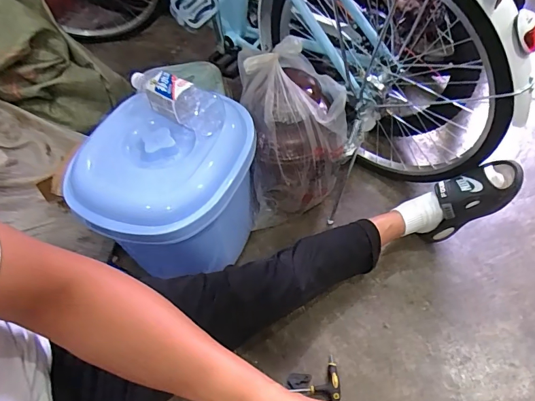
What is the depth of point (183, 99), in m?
0.730
